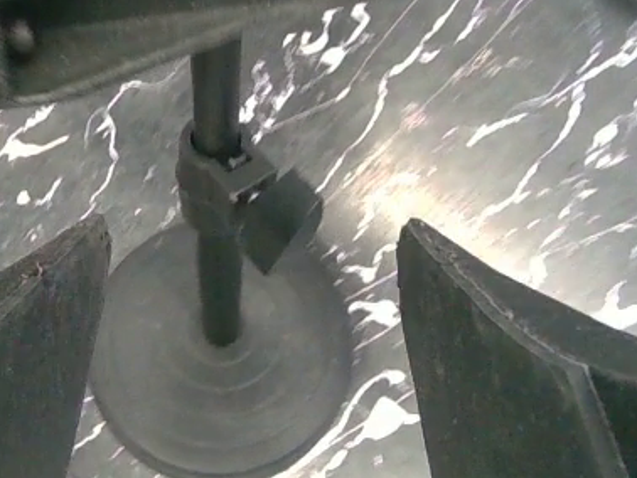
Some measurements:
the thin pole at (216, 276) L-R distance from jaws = Left: 12 millimetres.
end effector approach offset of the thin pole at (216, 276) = 30 millimetres.
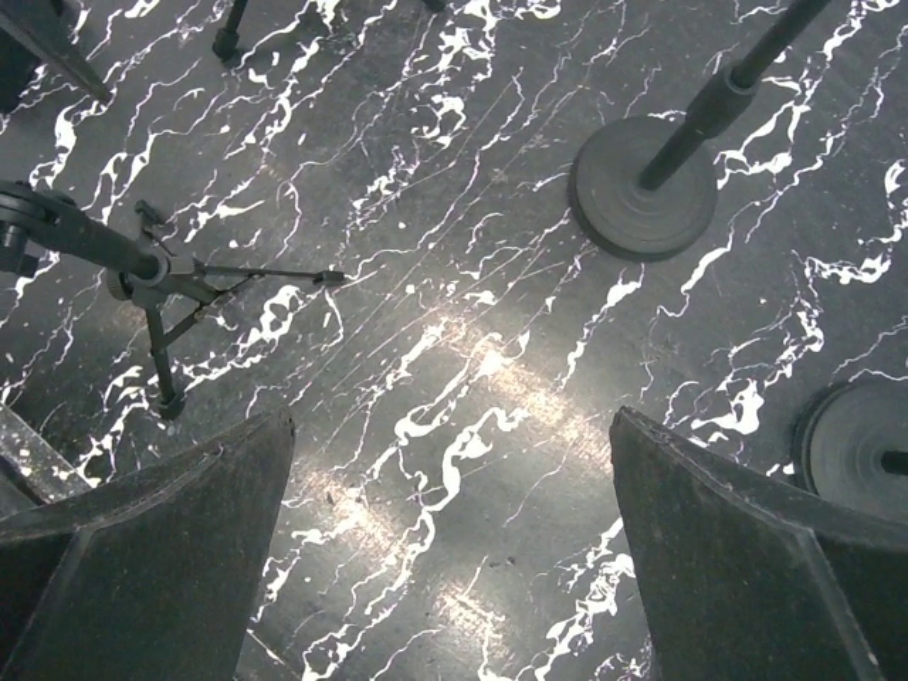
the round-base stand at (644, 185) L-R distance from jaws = Right: 137 millimetres.
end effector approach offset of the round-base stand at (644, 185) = 264 millimetres.
